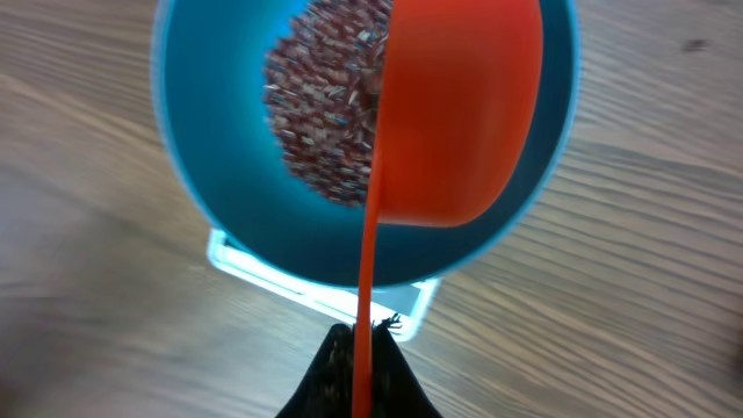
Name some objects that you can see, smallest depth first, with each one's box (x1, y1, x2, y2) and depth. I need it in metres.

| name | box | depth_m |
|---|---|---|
| blue bowl | [151, 0, 579, 287] | 0.178 |
| reddish brown beans | [264, 0, 391, 207] | 0.201 |
| white kitchen scale | [207, 230, 440, 341] | 0.245 |

